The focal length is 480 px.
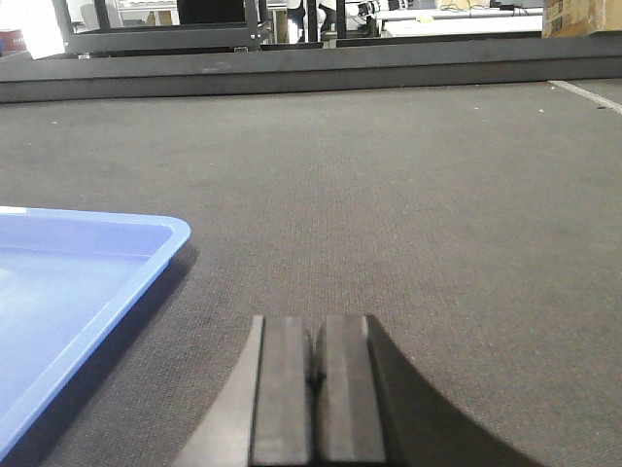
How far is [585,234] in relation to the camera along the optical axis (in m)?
0.425

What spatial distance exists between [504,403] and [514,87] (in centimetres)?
77.4

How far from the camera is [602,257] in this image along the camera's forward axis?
41.1 cm

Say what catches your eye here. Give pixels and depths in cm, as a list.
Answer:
- blue tray (68,292): 32.6 cm

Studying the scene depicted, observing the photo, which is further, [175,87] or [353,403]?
[175,87]

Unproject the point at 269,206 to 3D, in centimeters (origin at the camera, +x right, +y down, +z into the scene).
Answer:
(-4.0, -1.1, 47.1)

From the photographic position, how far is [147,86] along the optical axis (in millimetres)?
1063

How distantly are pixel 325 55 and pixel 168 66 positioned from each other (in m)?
0.374

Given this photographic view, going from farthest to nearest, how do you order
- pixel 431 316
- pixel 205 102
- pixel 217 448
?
1. pixel 205 102
2. pixel 431 316
3. pixel 217 448

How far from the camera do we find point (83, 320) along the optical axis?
0.337 meters

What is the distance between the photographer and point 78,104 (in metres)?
1.038

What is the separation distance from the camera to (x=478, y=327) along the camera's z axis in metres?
0.316

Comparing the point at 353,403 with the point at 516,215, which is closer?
the point at 353,403

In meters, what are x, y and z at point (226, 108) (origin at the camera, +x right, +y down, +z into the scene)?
(-0.149, -0.195, 0.862)

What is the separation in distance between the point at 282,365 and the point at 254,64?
100.4 cm

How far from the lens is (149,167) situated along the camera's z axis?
60.5 centimetres

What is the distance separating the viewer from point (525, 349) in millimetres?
287

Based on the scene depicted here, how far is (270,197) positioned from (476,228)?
7.92 inches
